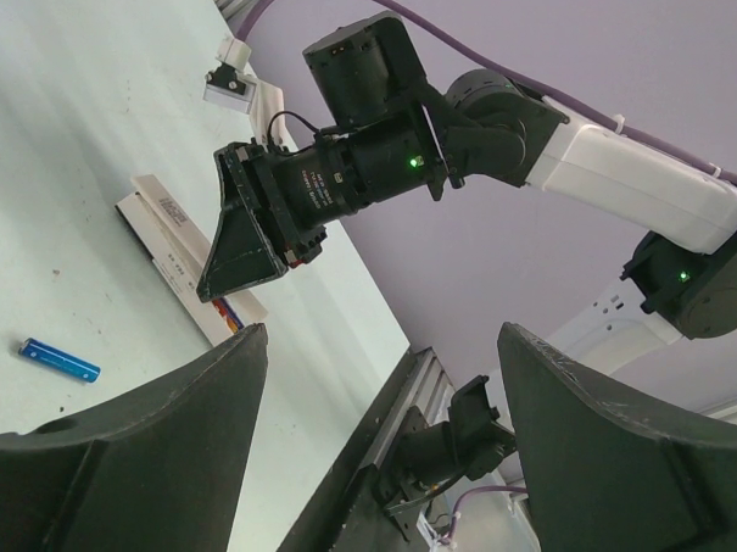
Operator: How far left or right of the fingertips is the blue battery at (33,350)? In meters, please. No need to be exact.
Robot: left by 0.20 m
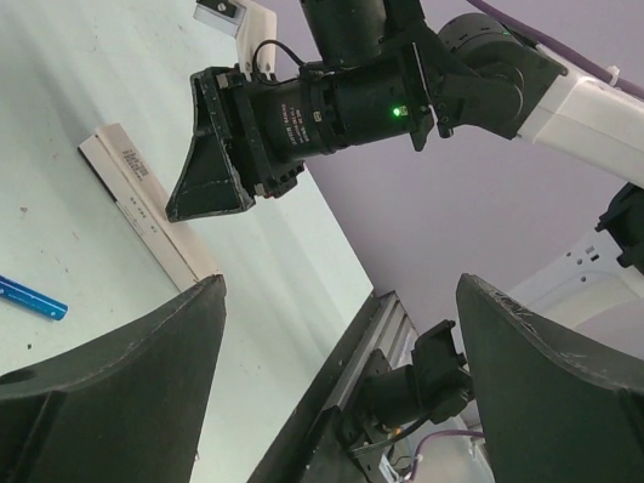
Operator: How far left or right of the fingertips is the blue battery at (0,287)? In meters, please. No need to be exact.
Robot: left by 0.19 m
